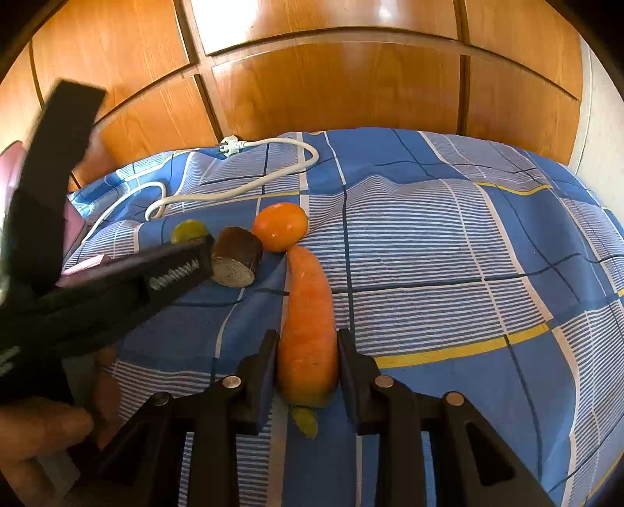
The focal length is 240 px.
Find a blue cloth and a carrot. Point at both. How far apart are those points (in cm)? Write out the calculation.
Blue cloth: at (473, 266), depth ≈ 13.8 cm
Carrot: at (308, 345), depth ≈ 10.1 cm
Difference in the image plane ≈ 12.0 cm
Depth difference = 13.8 − 10.1 = 3.7 cm
Straight-line distance = √(difference in the image plane² + depth difference²) = √(12.0² + 3.7²) = 12.6 cm
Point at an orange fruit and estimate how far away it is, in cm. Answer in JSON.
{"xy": [280, 224], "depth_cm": 15.7}
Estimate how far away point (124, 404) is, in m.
0.107
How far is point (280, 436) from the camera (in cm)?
9.5
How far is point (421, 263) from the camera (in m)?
0.147
